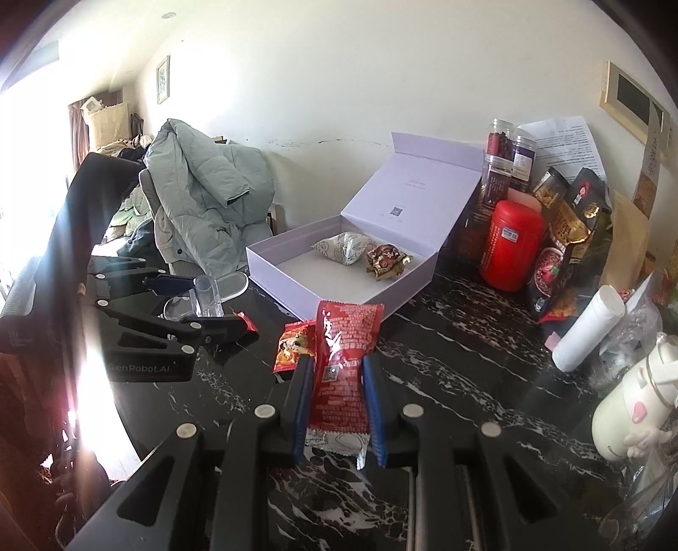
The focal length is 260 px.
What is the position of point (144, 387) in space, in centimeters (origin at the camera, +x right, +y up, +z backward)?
(-23.8, -11.6, -24.4)

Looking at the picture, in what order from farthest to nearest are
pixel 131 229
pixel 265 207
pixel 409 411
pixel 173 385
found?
pixel 131 229, pixel 265 207, pixel 173 385, pixel 409 411

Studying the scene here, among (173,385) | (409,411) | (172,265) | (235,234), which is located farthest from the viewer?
(235,234)

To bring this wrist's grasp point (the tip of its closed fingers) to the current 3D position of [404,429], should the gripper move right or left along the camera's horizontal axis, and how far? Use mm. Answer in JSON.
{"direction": "right", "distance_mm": 19}

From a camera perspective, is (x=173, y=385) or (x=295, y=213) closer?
(x=173, y=385)

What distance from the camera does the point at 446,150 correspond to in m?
0.45

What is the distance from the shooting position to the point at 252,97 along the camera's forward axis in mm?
828

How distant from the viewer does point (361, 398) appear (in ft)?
0.36

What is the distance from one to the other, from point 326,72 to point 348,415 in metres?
0.91

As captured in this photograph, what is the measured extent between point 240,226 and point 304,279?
66.0 centimetres

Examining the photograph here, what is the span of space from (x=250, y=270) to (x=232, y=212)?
0.57 meters

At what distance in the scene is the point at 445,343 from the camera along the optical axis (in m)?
0.32

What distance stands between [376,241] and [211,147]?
738mm

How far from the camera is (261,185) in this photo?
2.961 feet

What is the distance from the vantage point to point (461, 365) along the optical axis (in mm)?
289

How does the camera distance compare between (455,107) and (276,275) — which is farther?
(455,107)

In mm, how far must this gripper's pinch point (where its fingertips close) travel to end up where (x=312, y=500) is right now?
147

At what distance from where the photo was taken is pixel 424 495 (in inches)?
1.66

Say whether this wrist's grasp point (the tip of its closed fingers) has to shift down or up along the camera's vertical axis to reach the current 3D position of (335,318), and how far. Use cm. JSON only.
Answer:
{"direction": "up", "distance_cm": 2.3}

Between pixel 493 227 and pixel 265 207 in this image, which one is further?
pixel 265 207

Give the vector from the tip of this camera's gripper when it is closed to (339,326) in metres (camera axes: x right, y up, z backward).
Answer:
(0.000, 0.019, -0.008)

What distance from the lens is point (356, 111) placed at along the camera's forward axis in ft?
2.09

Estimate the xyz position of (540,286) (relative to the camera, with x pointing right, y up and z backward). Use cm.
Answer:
(34.4, 1.2, -34.0)

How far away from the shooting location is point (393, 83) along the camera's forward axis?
1.728 ft

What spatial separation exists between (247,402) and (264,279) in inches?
7.92

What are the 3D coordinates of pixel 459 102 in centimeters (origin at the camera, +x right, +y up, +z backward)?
(30.0, 46.8, -45.6)

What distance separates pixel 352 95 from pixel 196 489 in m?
0.86
